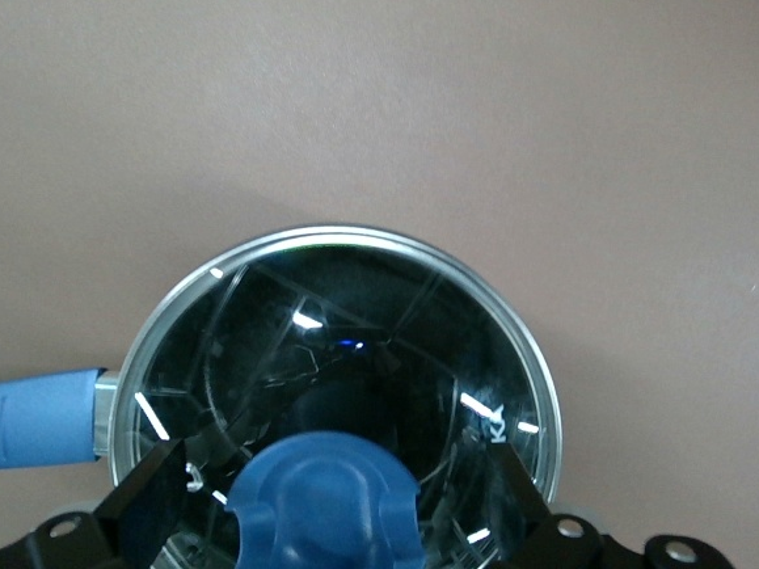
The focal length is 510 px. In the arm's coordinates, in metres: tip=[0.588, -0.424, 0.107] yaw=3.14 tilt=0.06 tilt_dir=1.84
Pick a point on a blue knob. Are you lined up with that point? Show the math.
Blue knob: at (327, 502)
Spot straight below the gripper: (337, 452)
Gap right in the picture ≈ -0.002 m
Gap up in the picture ≈ -0.002 m
Picture right, in the arm's axes = (cos(yaw), sin(yaw)) = (cos(3.14), sin(3.14)) = (-1.000, 0.002)
Picture up, in the arm's axes = (-sin(yaw), cos(yaw)) = (-0.002, -1.000)
Move = gap right × picture right + gap up × picture up = -0.002 × (-1.000, 0.002) + (-0.002) × (-0.002, -1.000) = (0.002, 0.002) m
Target = tip + move = (0.588, -0.424) + (0.002, 0.002) = (0.590, -0.422) m
Length of the move = √(0.002² + 0.002²) = 0.003 m
Lined up (within 0.02 m)? 0.003 < 0.02, so yes
